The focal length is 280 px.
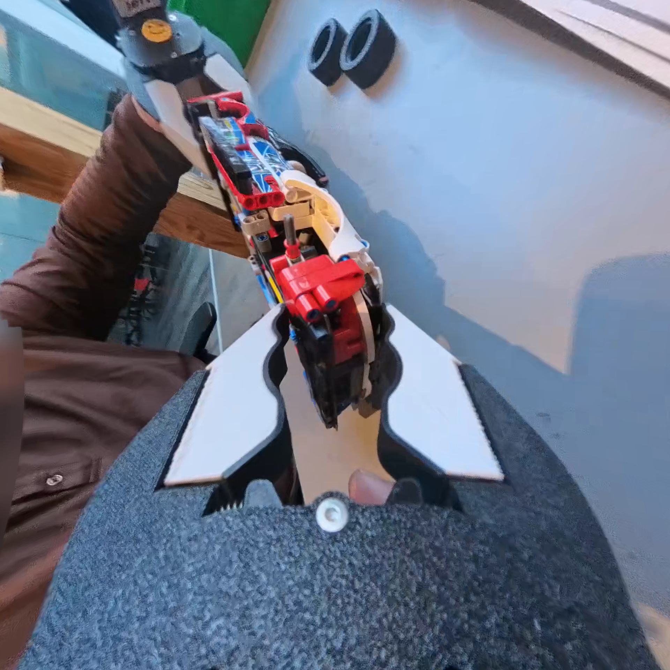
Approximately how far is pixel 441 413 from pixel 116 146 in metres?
0.486

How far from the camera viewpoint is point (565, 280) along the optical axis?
0.427 ft

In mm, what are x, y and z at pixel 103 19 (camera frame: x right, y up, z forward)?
(-1112, 1516, 1352)

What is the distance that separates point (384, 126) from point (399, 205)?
0.076 meters

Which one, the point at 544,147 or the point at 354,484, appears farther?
the point at 354,484

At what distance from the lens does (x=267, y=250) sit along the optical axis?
0.562ft

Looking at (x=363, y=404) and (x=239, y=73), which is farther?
(x=239, y=73)

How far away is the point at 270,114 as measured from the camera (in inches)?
15.26

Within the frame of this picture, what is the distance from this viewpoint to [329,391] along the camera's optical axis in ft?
0.474

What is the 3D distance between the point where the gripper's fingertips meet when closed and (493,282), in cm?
8.8

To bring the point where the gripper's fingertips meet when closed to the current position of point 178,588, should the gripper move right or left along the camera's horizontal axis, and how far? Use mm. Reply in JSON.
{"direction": "left", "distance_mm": 23}

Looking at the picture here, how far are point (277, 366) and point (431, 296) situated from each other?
12.0 centimetres

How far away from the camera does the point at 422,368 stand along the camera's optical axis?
93 millimetres

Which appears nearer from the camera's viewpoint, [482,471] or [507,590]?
[507,590]

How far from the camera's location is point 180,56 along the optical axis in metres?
0.261

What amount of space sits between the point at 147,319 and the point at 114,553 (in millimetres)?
5275

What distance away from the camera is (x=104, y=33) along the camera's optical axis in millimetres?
1376

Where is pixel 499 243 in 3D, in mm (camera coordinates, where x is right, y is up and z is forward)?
(89, 50, 153)

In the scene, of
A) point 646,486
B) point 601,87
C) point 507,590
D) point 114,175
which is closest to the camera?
point 507,590

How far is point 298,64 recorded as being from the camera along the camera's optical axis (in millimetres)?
343

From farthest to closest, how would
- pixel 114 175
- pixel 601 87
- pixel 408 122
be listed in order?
pixel 114 175
pixel 408 122
pixel 601 87

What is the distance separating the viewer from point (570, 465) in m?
0.123

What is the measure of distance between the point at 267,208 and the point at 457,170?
4.72 inches

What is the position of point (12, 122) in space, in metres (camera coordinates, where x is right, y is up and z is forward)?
(-0.763, 0.503, 0.666)

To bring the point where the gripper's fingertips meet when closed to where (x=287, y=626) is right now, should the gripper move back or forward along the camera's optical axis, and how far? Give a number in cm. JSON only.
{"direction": "back", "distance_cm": 11.3}

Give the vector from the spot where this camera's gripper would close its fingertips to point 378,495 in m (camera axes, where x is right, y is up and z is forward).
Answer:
(0.030, -0.125, 0.042)

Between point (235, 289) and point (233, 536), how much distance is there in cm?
233.2
